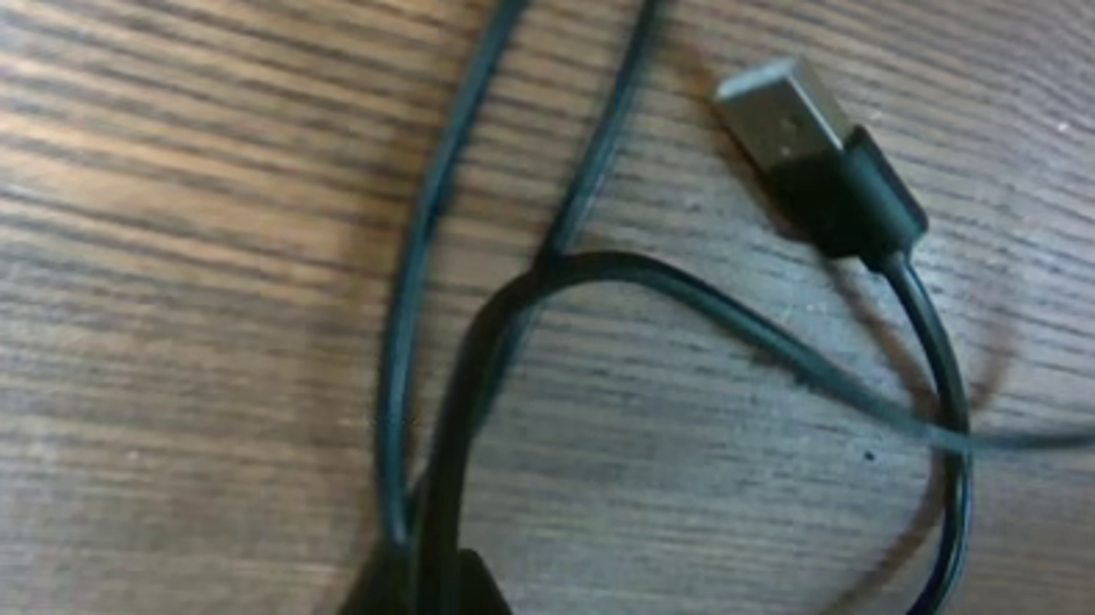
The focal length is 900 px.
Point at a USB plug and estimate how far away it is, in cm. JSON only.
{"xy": [835, 186], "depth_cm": 11.5}
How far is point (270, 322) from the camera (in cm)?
10.7
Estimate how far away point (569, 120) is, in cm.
11.1
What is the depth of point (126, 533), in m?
0.109
